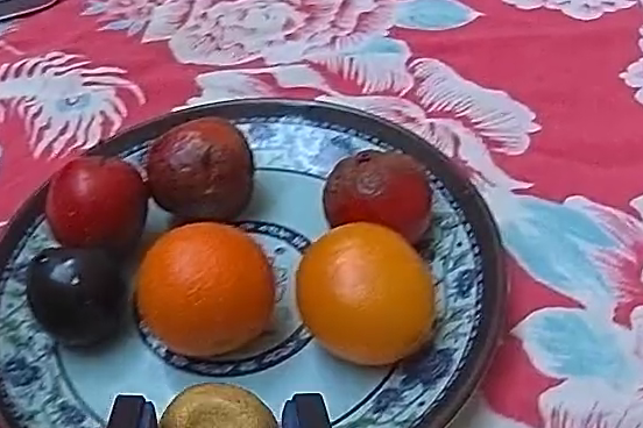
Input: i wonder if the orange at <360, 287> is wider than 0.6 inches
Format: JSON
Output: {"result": true}
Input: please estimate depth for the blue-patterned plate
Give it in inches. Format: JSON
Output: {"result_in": 7.2}
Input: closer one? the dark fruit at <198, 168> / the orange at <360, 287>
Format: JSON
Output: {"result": "orange"}
